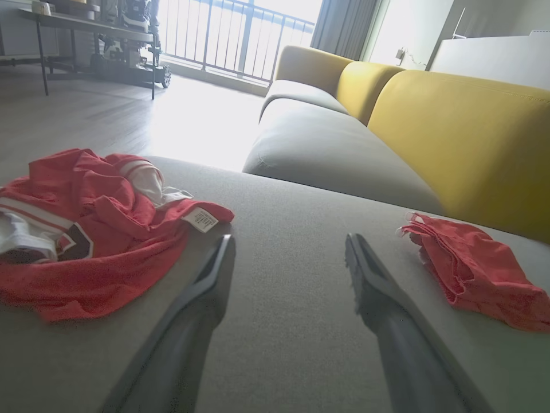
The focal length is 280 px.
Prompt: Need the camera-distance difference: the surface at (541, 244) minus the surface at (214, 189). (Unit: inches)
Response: The surface at (541, 244) is more remote from the camera than the surface at (214, 189) by 5.6 inches.

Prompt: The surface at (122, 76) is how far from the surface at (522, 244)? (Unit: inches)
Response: From the surface at (522, 244) to the surface at (122, 76) it is 122.1 inches.

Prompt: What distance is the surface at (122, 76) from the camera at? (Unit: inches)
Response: From where the picture was taken, the surface at (122, 76) is about 103.9 inches away.

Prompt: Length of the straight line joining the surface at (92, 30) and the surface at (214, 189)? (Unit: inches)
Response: As the crow flies, the surface at (92, 30) to the surface at (214, 189) is 84.9 inches.

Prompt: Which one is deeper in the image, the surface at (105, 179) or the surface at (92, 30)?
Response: For the surface at (92, 30) versus the surface at (105, 179), the deeper object is the surface at (92, 30).

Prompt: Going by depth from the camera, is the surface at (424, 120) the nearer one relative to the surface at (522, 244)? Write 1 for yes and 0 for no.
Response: 0

